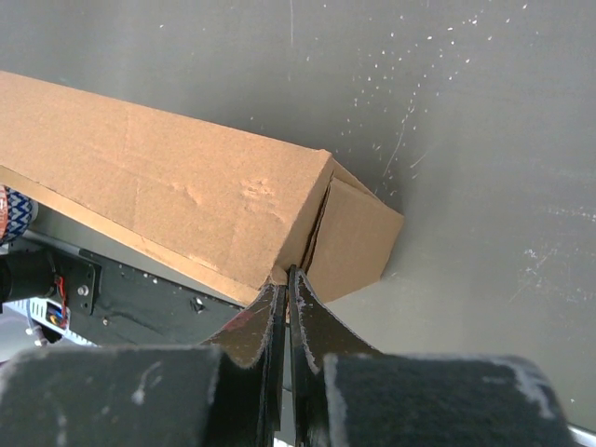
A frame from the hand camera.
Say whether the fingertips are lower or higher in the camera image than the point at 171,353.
Higher.
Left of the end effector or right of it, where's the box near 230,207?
Left.
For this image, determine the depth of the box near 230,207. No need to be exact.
6 in.
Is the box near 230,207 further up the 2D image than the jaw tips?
Yes.
